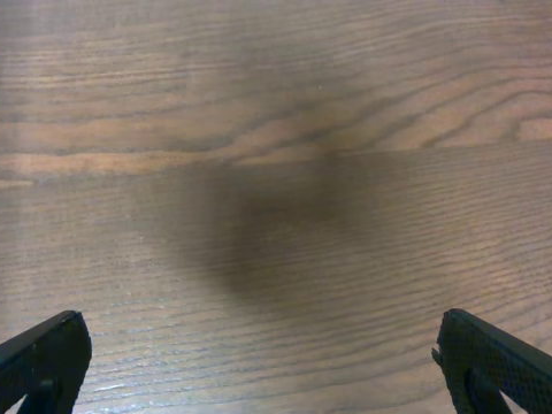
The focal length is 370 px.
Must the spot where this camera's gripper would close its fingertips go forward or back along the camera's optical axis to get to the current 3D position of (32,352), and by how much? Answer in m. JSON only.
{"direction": "back", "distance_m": 0.024}

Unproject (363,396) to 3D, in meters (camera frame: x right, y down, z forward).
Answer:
(0.052, 0.113, 0.226)

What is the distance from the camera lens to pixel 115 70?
0.921 ft

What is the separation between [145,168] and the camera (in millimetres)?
257

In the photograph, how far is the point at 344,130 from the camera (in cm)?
28.5

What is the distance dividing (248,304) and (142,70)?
19.4cm

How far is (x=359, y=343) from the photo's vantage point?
9.26 inches

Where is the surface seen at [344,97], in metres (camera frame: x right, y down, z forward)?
(0.053, -0.086, 0.295)

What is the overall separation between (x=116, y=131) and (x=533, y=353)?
265mm

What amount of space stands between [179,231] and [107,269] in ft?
0.168

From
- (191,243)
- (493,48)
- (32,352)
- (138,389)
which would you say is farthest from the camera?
(493,48)

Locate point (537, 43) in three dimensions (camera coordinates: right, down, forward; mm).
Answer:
(228, -143, 335)

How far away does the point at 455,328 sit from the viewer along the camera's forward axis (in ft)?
0.298

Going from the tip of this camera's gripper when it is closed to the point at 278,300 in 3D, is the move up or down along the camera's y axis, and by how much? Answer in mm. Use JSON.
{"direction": "down", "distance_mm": 25}

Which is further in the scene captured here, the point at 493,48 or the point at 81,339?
the point at 493,48

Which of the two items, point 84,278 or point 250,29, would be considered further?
point 250,29

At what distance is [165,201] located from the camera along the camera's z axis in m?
0.251

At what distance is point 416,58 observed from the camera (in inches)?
12.42

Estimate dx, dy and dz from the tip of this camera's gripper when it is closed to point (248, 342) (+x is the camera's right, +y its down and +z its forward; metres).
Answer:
(-0.011, 0.048, 0.133)

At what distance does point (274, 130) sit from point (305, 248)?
0.092 m

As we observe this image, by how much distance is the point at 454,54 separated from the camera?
32.1 centimetres

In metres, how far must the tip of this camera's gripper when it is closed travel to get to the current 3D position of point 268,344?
0.143

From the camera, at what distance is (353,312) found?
0.790 feet

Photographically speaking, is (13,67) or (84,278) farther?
(13,67)

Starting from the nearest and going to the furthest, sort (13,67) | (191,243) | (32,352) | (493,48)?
(32,352) < (191,243) < (13,67) < (493,48)

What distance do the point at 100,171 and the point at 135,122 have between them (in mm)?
45
